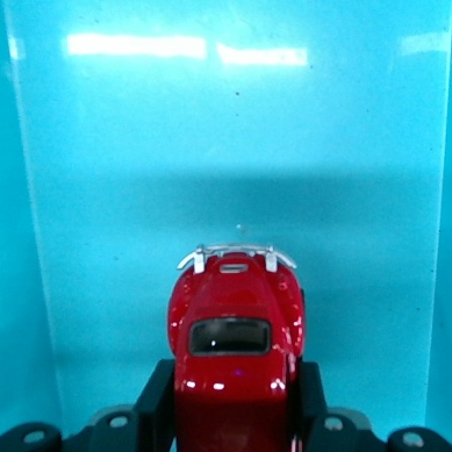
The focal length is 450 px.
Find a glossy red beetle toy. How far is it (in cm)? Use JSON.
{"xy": [235, 328], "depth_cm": 14.0}
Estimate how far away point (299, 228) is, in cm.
25.5
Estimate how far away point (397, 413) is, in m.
0.283
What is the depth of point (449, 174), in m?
0.244
